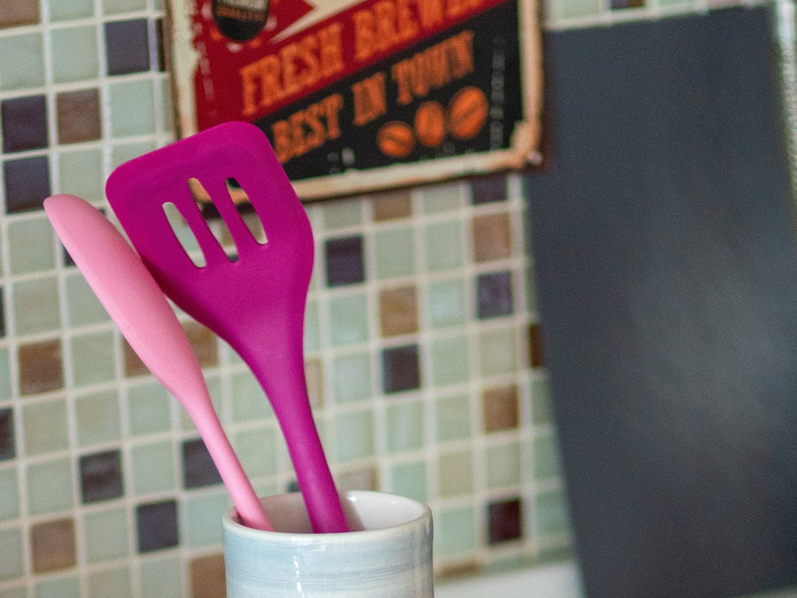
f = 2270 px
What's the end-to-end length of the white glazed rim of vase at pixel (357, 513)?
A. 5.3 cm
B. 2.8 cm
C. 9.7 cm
C
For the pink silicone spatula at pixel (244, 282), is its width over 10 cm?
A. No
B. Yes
A
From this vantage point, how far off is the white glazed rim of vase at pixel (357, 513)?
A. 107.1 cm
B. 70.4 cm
A
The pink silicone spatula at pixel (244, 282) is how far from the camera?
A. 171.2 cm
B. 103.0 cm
B
